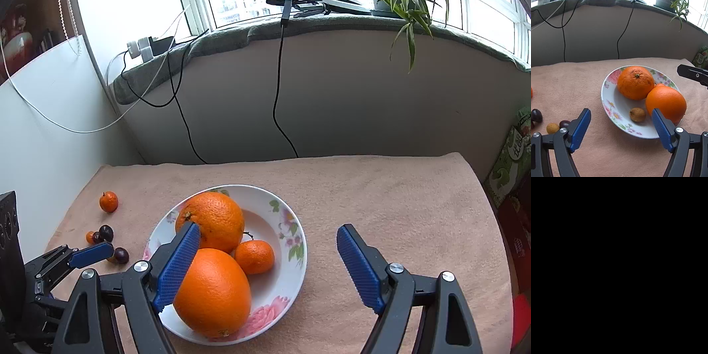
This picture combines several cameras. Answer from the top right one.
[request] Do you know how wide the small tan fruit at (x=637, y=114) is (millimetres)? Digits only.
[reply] 30
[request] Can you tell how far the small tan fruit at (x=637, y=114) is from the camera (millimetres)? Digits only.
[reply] 168
